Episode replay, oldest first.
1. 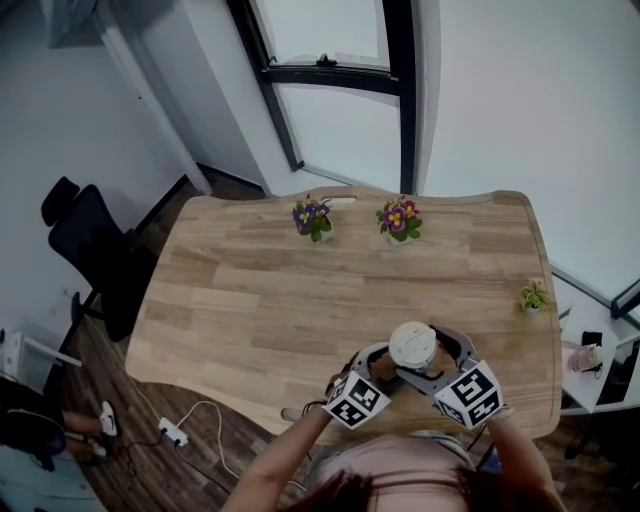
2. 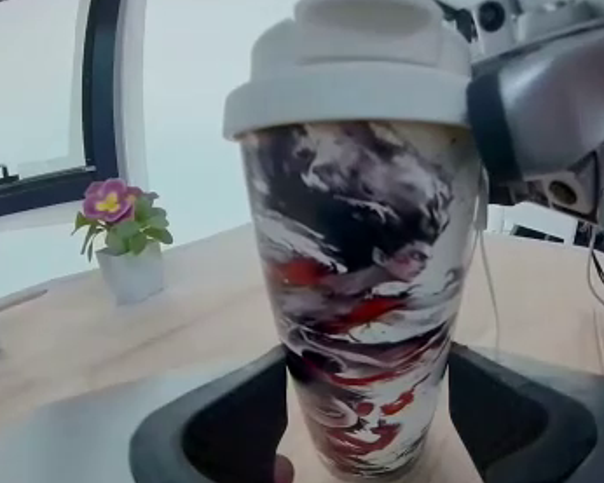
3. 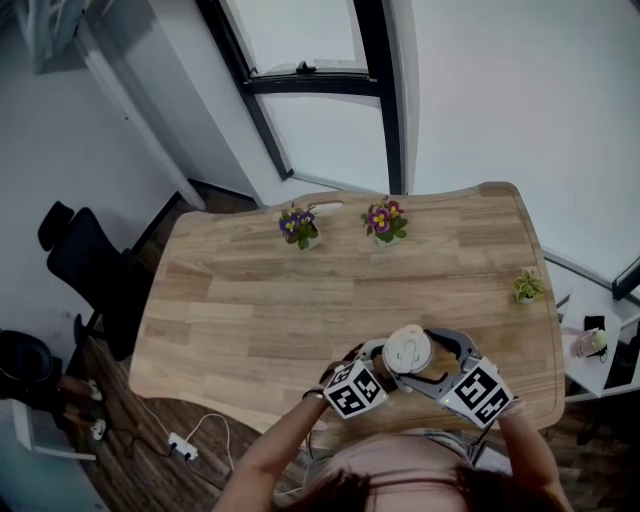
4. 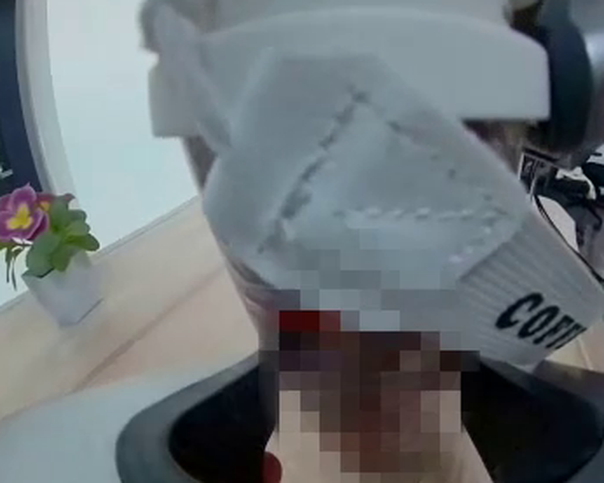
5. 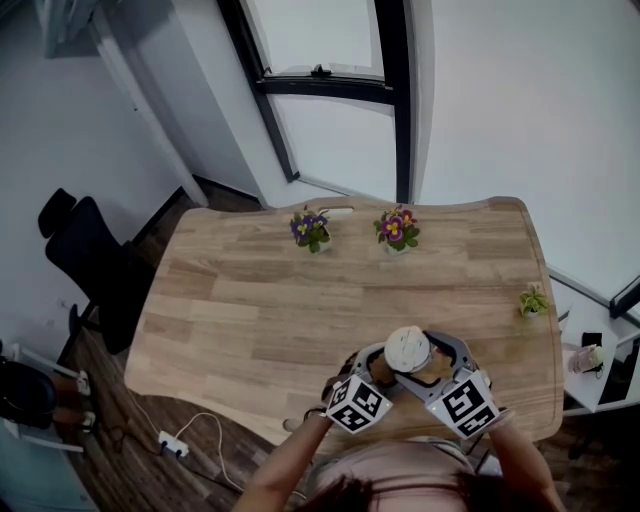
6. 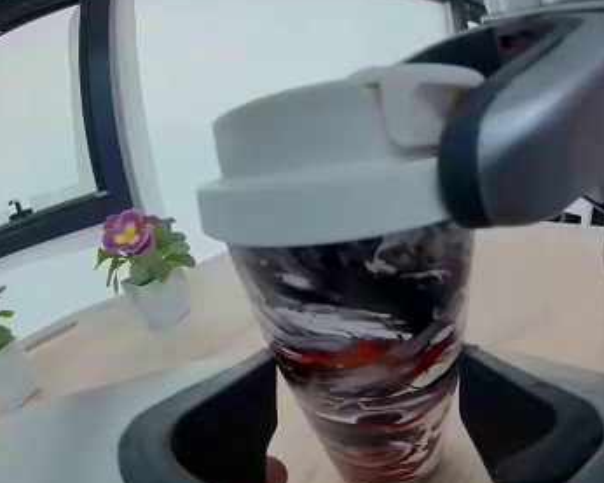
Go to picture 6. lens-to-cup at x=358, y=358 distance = 2.4 inches
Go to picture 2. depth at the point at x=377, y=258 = 2.6 inches
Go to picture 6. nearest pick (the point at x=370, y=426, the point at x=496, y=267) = The point at x=370, y=426
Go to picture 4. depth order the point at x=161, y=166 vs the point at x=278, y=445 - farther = The point at x=161, y=166
